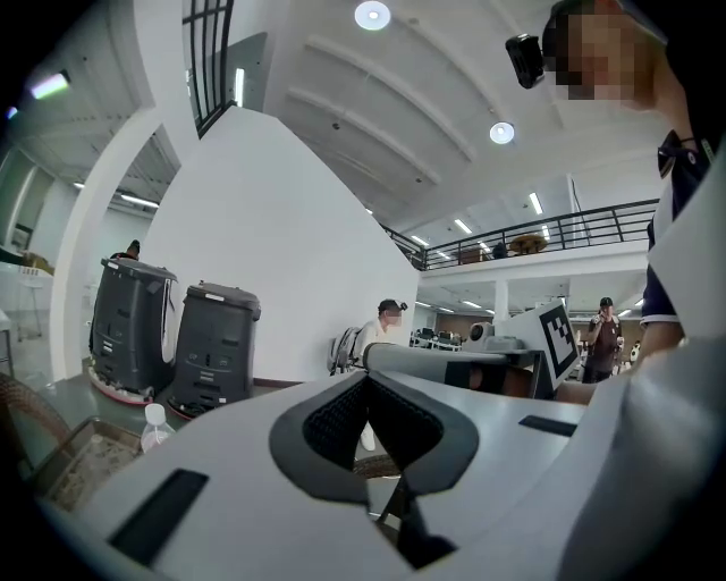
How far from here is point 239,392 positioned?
0.97 metres

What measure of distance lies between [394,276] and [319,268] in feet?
4.01

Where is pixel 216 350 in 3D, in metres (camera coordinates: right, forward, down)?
(-0.989, 0.914, 0.410)

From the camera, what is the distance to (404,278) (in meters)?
2.83

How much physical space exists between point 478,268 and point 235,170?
15.950ft

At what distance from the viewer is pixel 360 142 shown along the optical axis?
428.6 centimetres

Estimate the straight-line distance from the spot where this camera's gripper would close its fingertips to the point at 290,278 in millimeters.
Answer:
1960

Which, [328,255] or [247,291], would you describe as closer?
[247,291]

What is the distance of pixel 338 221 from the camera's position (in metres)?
2.23

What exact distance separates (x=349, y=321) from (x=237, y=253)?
1.58m

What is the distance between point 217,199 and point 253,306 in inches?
57.10

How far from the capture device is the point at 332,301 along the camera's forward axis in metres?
2.14

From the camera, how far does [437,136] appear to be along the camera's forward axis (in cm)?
368.6

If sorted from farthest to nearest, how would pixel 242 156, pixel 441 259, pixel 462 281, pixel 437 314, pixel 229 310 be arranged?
pixel 437 314 > pixel 441 259 > pixel 462 281 > pixel 242 156 > pixel 229 310

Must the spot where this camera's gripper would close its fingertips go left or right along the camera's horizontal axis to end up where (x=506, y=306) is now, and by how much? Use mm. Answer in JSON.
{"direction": "right", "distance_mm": 2970}

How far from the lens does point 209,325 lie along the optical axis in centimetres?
90.8

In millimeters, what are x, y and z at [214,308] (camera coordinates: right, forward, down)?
(-983, 931, 125)

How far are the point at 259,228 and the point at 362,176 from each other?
5.38 m

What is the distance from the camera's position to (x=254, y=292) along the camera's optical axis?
166.5 cm

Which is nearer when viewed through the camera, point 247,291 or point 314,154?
point 247,291

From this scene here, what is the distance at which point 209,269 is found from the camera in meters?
1.42

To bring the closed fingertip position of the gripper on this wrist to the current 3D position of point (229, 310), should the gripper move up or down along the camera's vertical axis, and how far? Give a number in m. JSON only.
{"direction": "down", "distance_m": 0.089}

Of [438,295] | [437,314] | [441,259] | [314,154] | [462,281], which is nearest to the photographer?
[314,154]

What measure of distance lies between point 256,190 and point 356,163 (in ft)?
15.59

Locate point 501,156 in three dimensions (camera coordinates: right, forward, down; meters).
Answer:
(4.015, 3.381, -3.863)

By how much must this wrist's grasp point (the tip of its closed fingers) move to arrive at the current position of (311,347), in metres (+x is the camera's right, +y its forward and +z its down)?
(-0.630, 1.856, 0.653)

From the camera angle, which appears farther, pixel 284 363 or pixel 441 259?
pixel 441 259
